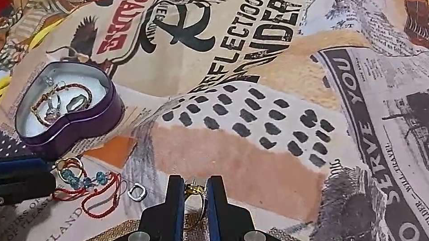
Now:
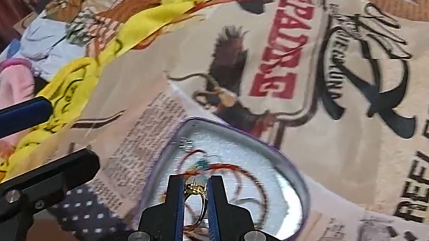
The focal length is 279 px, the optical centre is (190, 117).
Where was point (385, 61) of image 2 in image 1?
[192, 11]
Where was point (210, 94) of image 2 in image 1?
[72, 57]
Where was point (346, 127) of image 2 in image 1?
[157, 55]
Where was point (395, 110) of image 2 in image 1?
[196, 36]
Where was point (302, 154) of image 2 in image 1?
[128, 77]
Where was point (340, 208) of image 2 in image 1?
[150, 102]
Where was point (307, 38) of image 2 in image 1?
[139, 12]
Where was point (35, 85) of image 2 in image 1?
out of view
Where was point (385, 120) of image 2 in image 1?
[186, 44]
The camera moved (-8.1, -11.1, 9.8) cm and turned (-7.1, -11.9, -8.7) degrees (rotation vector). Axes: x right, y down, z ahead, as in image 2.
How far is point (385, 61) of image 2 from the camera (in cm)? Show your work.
Match in image 1: (192, 11)
Lens distortion: too large to triangulate
Depth by eye: about 19.3 cm
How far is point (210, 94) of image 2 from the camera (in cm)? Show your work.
Match in image 1: (72, 57)
Lens distortion: too large to triangulate
Depth by eye: about 23.0 cm
